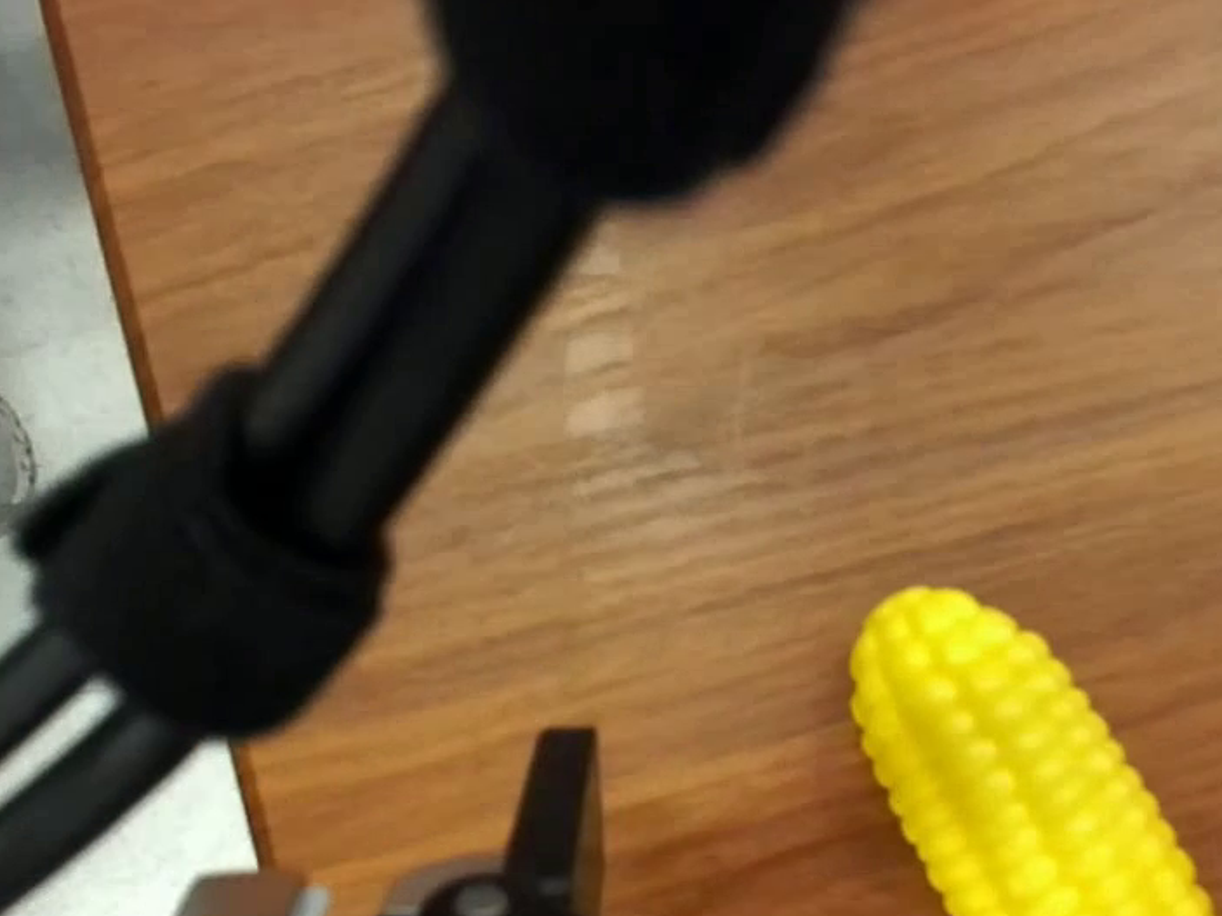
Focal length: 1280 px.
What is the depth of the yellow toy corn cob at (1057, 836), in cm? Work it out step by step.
Actual size ≈ 3.0 cm
Edges: (944, 908), (1143, 783)
Apparent size = √((1143 − 944)² + (908 − 783)²) = 235 px
Distance from the camera = focal length × actual size ÷ apparent size = 1280 × 3.0 ÷ 235 = 16.3 cm
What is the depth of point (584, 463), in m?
0.195
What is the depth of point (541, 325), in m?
0.198
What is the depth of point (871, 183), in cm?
19.7
